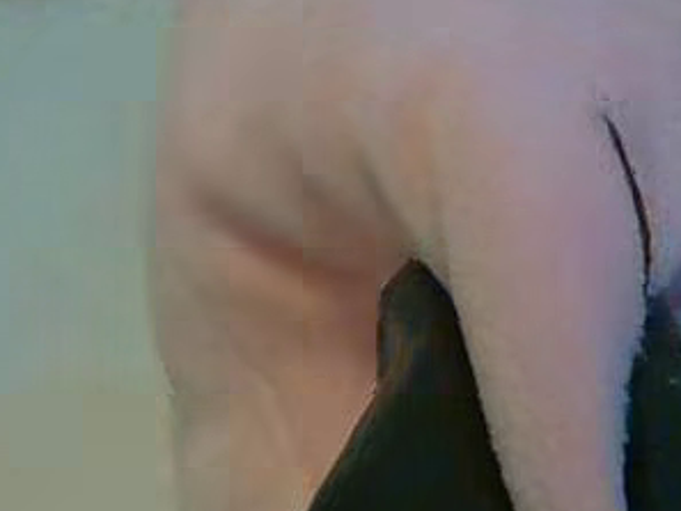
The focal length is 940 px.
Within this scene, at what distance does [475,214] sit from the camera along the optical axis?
0.220ft

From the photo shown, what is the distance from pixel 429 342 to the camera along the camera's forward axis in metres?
0.066

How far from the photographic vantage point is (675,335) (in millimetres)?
67

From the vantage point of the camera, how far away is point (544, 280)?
6.4 cm

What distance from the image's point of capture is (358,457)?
65mm

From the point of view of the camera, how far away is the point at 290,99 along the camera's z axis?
109mm

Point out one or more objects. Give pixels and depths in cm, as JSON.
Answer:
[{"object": "pink cloth", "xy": [473, 234], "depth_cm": 6.7}]

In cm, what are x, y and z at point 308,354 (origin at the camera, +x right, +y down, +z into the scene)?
(-0.4, 1.3, 12.8)

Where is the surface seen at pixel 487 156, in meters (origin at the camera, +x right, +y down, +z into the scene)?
(0.011, -0.008, 0.070)

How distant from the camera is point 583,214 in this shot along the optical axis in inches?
2.65

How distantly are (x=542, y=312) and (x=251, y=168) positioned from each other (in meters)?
0.066

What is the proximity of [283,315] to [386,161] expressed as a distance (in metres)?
0.050

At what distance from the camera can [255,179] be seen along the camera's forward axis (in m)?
0.122

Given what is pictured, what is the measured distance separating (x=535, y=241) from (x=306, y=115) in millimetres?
45
